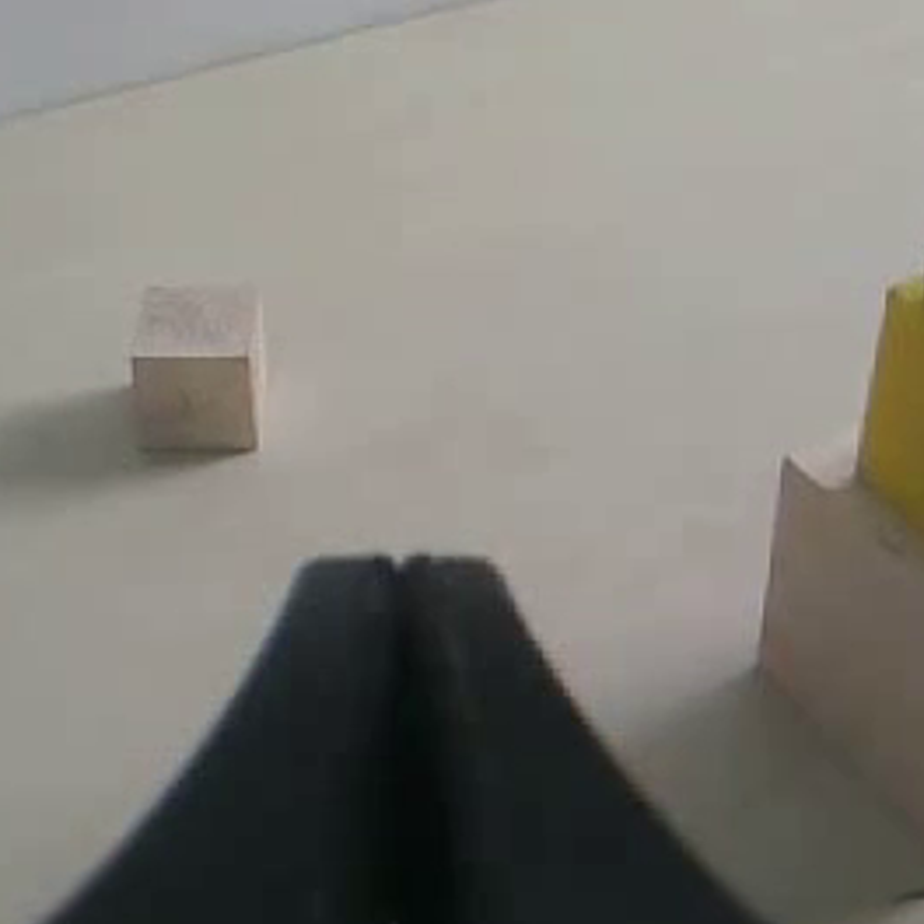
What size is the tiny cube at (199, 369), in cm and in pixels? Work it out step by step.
Real size ≈ 5.3 cm
Edge pixels: (199, 288), (199, 449)
Apparent size = 449 - 288 = 161 px
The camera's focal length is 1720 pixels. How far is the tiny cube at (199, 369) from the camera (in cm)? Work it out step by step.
Depth = focal length * real size / apparent size = 1720 * 5.3 / 161 = 56.6 cm
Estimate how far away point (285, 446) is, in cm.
57.2
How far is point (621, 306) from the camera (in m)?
0.632
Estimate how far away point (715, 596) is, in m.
0.513
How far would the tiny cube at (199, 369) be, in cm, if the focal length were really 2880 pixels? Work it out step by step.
Depth = focal length * real size / apparent size = 2880 * 5.3 / 161 = 94.8 cm
